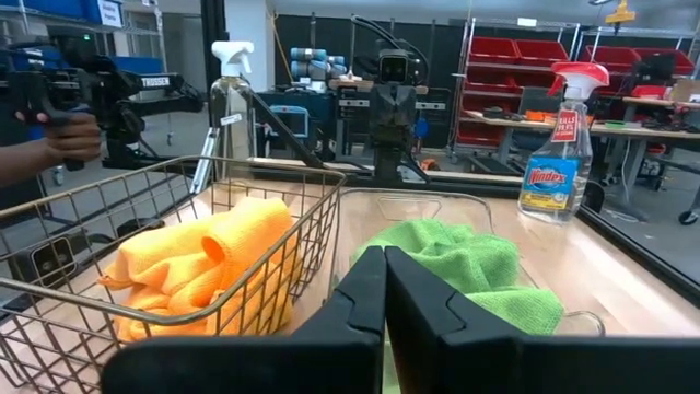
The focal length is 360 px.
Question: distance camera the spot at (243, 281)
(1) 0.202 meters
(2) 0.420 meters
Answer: 1

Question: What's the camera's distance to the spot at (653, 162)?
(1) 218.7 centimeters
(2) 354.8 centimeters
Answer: 2

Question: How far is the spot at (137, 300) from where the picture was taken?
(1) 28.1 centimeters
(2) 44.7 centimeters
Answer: 1

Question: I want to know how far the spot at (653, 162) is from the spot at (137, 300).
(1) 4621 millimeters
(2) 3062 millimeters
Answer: 1

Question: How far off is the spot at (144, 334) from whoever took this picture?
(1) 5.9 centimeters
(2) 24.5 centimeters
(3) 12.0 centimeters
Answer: 2

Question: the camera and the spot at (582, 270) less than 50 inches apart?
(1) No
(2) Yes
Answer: 2

